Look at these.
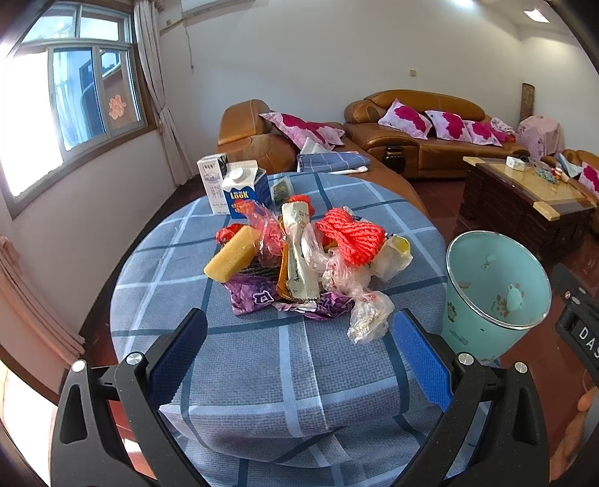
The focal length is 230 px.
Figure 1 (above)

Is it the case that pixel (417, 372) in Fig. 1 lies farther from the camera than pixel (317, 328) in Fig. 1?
No.

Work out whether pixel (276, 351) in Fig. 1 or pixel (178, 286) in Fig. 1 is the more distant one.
Pixel (178, 286) in Fig. 1.

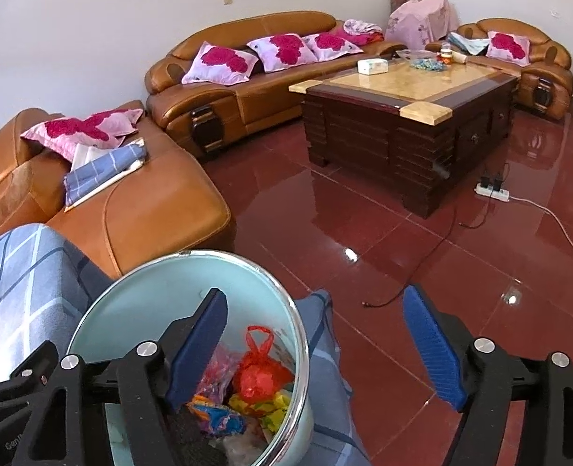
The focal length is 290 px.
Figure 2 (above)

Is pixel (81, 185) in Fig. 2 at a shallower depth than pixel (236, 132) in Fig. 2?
Yes.

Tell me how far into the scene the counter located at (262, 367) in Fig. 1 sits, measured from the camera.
0.201 metres.

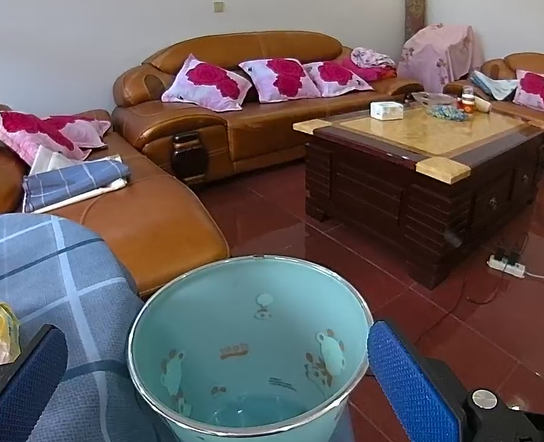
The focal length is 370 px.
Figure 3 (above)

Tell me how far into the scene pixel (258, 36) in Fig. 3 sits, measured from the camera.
2.648 metres.

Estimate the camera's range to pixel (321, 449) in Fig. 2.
0.286 metres.

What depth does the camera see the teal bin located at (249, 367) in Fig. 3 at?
0.466 metres.

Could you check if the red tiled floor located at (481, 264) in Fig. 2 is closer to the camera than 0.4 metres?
No.

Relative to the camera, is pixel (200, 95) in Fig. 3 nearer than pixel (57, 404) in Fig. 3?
No.

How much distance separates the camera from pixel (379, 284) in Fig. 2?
0.901 metres.

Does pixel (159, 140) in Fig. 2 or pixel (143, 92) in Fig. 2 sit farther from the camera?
Pixel (143, 92) in Fig. 2.

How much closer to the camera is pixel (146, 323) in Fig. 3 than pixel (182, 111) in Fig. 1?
1.741 metres.

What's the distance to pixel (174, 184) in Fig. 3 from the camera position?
1.161 metres.

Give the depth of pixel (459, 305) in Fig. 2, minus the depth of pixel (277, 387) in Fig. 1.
0.584 metres.

